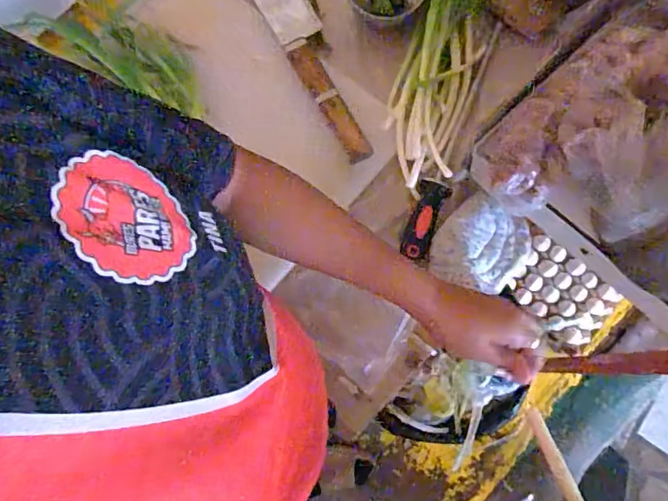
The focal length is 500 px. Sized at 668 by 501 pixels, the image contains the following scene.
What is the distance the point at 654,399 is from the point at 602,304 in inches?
44.70

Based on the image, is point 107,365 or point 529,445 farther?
point 529,445

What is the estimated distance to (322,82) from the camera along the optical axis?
68.6cm

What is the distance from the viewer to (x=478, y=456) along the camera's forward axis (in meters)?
1.318

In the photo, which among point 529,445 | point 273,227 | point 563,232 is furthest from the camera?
point 529,445

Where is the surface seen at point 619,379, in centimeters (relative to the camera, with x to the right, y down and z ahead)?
(78.4, 35.5, 138.6)

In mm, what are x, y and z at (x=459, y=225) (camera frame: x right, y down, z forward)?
(160, -32, 641)

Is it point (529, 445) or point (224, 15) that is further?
point (529, 445)

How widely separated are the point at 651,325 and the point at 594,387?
0.945 metres

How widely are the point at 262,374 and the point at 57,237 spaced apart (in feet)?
0.506

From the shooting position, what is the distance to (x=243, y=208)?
457 millimetres

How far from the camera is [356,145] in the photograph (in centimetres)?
66.1

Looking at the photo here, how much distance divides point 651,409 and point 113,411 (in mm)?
1500

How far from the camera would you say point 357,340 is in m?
0.635

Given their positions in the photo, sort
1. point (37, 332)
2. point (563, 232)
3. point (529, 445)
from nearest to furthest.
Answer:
point (37, 332) < point (563, 232) < point (529, 445)

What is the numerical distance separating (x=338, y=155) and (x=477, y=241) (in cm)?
21.0

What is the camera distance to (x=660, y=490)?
144.7 cm

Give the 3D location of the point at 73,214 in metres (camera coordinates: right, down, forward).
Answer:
(-0.127, -0.017, 0.247)

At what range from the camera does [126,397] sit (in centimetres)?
24.3

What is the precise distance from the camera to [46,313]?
0.738 ft

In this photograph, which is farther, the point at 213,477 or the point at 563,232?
the point at 563,232

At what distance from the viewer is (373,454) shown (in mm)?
1378

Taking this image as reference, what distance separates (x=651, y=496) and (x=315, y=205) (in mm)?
1541
